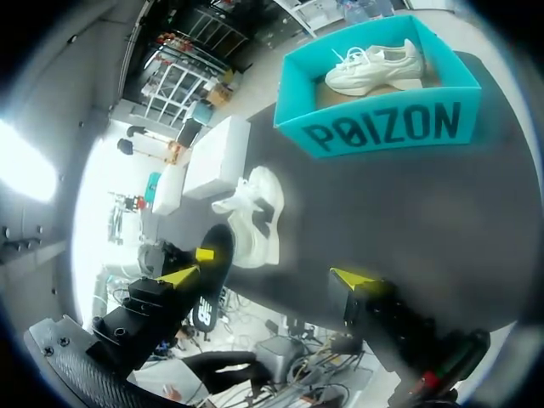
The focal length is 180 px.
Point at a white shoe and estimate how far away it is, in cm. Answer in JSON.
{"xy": [259, 195], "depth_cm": 47.1}
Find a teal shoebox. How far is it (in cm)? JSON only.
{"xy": [329, 131], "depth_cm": 30.8}
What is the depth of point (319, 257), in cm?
38.1
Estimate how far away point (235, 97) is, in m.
2.786
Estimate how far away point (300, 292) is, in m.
0.390
